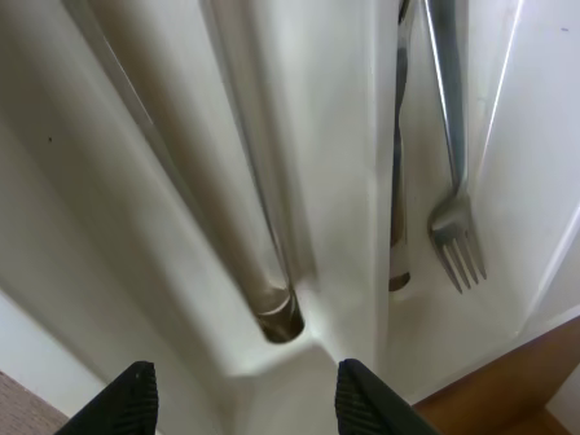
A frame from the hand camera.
For the fork seen at (x=451, y=228), what's the left/right correction for the gripper?
1. 109 millimetres right
2. 109 millimetres left
Answer: 1. 109 millimetres right
Would the gripper still be short of the fork seen at (x=451, y=228) after advancing 63 millimetres in the direction it points?
1. Yes
2. No
Answer: 1. Yes
